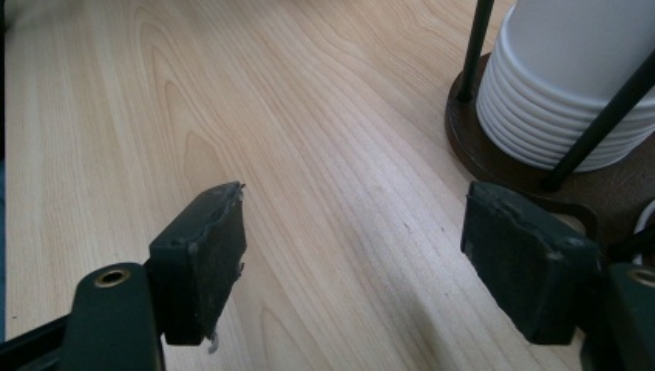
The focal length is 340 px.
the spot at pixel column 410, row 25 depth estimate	24.1 cm
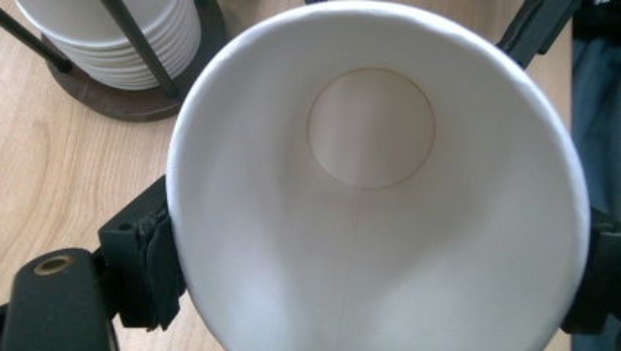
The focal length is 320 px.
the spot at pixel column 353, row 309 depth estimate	9.2 cm
